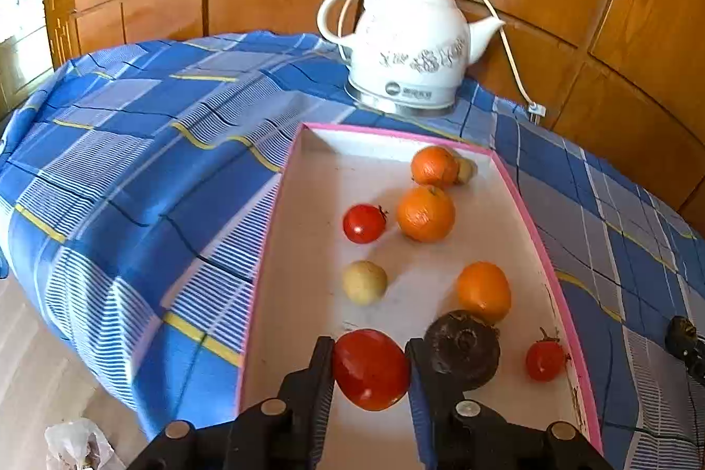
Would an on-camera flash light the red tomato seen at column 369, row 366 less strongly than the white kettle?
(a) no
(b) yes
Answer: (a)
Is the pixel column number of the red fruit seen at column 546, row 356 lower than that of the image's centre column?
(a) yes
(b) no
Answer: (b)
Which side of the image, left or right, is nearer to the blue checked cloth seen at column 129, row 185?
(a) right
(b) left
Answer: (b)
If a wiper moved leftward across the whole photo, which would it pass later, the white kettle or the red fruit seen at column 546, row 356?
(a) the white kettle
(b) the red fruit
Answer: (a)
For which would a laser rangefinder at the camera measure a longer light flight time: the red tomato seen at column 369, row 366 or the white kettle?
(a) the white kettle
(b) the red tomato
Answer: (a)
